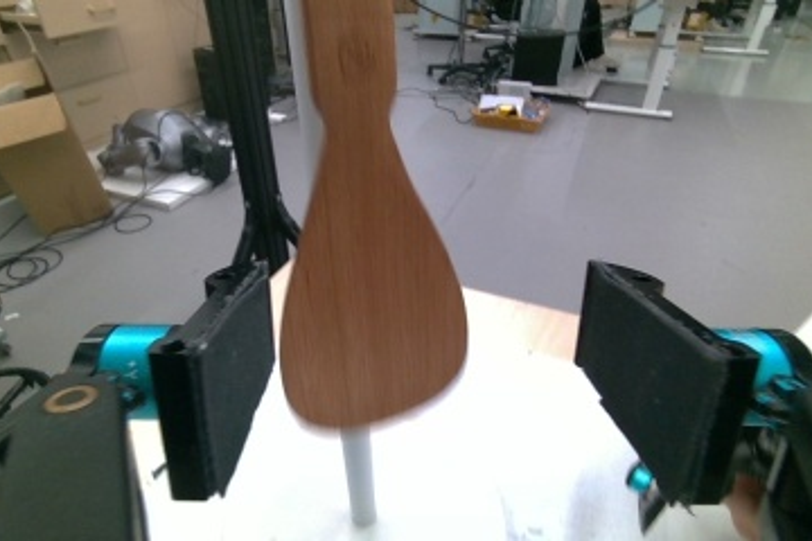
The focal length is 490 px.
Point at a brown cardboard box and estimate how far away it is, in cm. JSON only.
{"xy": [21, 129], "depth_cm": 164.2}
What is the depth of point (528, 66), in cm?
317.2
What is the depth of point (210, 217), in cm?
203.9
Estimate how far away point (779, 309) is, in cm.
145.9
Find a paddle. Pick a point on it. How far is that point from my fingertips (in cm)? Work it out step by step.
Where the fingertips would meet: pixel (420, 302), depth ≈ 11.4 cm
Paddle: pixel (373, 309), depth ≈ 16.4 cm
Ahead = object depth − fingertip depth = 16.4 − 11.4 = 5.0 cm
Right of the fingertips ≈ -1.2 cm
Down from the fingertips ≈ 0.6 cm
Total distance = √(ahead² + right² + down²) = √(5.0² + (-1.2)² + 0.6²) = 5.2 cm
